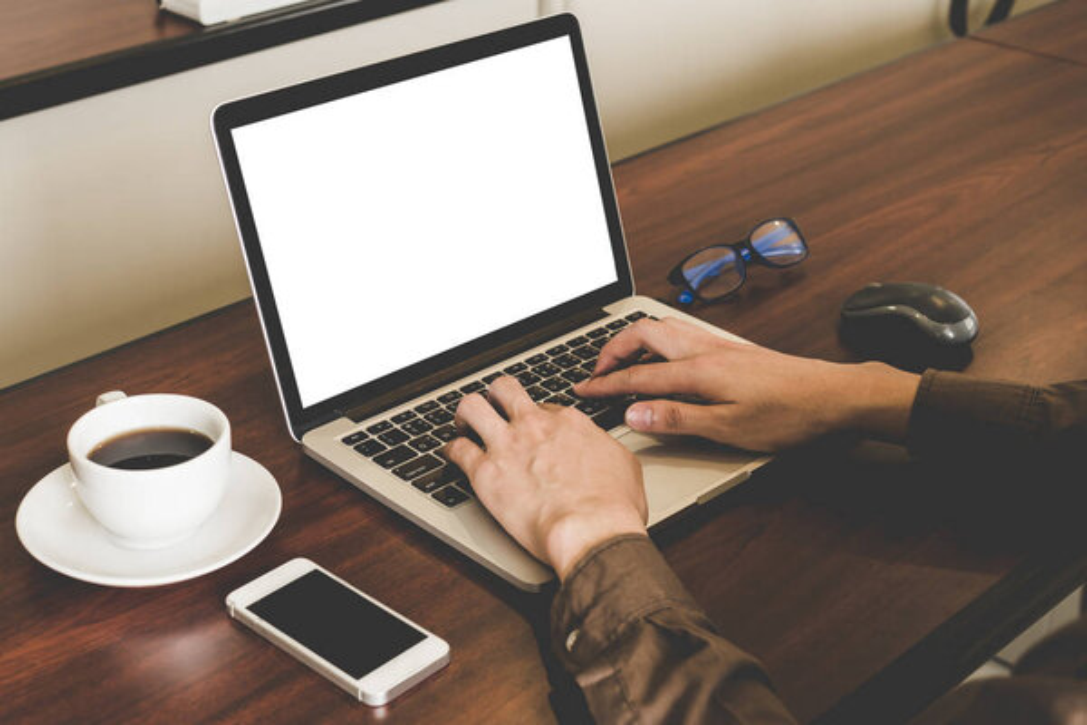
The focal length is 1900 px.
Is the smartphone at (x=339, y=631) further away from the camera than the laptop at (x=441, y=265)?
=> no
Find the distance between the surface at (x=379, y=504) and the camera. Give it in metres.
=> approx. 1.14 m
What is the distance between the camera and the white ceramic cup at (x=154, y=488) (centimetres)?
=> approx. 102 cm
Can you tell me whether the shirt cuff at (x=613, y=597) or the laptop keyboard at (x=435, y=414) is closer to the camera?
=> the shirt cuff
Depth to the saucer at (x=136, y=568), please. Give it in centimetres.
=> approx. 105 cm
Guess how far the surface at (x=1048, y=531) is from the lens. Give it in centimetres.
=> approx. 112 cm
